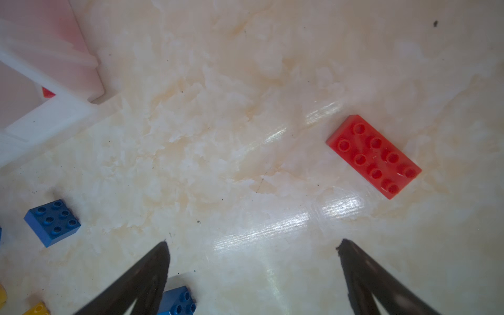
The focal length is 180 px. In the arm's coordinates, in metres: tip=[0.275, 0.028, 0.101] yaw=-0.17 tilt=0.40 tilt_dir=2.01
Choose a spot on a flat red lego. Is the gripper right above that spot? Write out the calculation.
Flat red lego: at (373, 157)
Where the gripper would land: (273, 189)
Gap right in the image ≈ 0.083 m
Gap up in the image ≈ 0.038 m
Image right, in the arm's axes = (cos(yaw), sin(yaw)) = (cos(-0.17), sin(-0.17)) = (0.986, -0.169)
Image up, in the arm's axes = (-sin(yaw), cos(yaw)) = (0.169, 0.986)
Move = gap right × image right + gap up × image up = 0.083 × (0.986, -0.169) + 0.038 × (0.169, 0.986) = (0.088, 0.023) m
Target = tip + move = (0.275, 0.028) + (0.088, 0.023) = (0.363, 0.051) m
Distance to move = √(0.088² + 0.023²) = 0.091 m
Lined up (within 0.02 m)? 0.091 ≥ 0.02, so no
